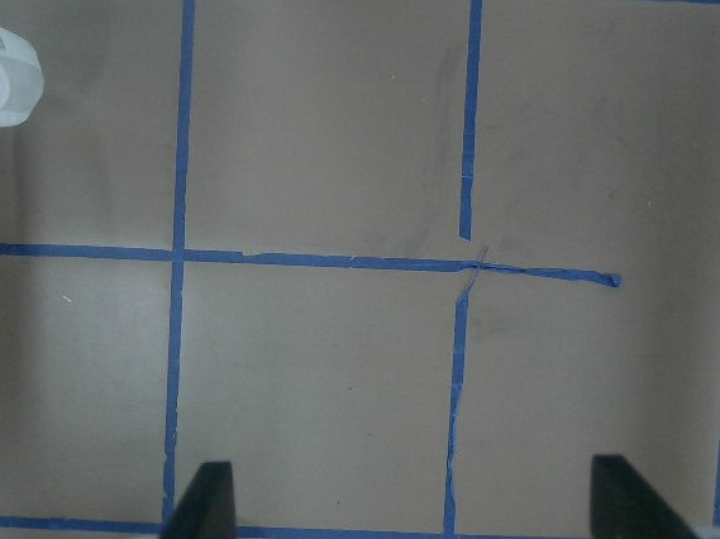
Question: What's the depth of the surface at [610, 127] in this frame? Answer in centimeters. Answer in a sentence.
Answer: The camera sees the surface at [610, 127] at a depth of 49.8 cm.

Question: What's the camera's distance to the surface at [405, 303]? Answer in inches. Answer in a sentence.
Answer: Measured from the camera, the surface at [405, 303] is 19.9 in away.

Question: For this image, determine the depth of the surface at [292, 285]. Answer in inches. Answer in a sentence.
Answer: The camera is separated from the surface at [292, 285] by 19.8 in.

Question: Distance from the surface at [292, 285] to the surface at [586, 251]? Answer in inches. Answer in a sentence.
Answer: A string stretched from the surface at [586, 251] to the surface at [292, 285] would measure 10.0 in.

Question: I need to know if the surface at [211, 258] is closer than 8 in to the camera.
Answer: No

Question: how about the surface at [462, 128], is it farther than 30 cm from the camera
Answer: Yes

